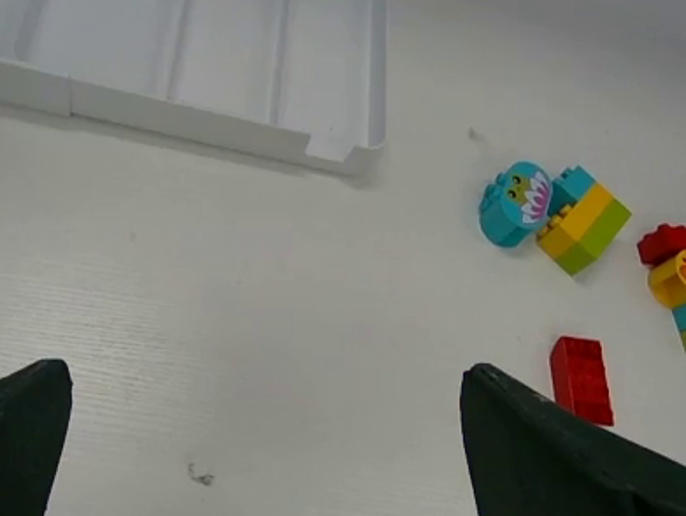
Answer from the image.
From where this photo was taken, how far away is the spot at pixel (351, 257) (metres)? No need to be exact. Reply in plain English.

The camera sees the spot at pixel (351, 257) at a depth of 0.49m.

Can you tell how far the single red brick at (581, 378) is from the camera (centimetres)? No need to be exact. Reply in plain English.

From where the picture was taken, the single red brick at (581, 378) is about 48cm away.

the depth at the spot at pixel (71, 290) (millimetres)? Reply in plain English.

The spot at pixel (71, 290) sits 412mm from the camera.

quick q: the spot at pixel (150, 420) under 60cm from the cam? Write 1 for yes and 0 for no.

1

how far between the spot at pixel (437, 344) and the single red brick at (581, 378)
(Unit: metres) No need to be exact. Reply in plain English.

The 3D distance between the spot at pixel (437, 344) and the single red brick at (581, 378) comes to 0.10m.

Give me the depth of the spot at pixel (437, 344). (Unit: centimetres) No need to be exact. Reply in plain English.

Along the camera's viewing axis, the spot at pixel (437, 344) is 48cm out.

